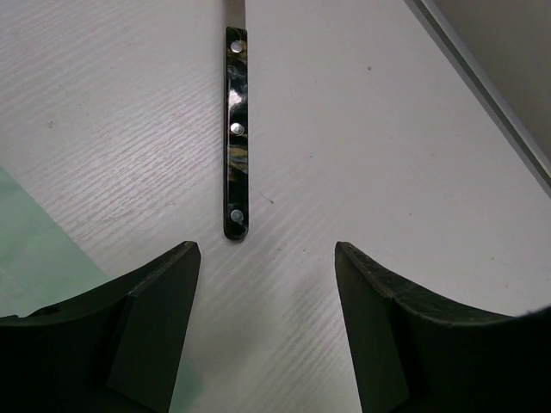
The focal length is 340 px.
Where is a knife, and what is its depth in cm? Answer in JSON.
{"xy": [236, 105], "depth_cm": 17.3}
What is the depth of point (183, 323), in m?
0.128
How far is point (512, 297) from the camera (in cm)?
22.4
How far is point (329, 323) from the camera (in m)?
0.180
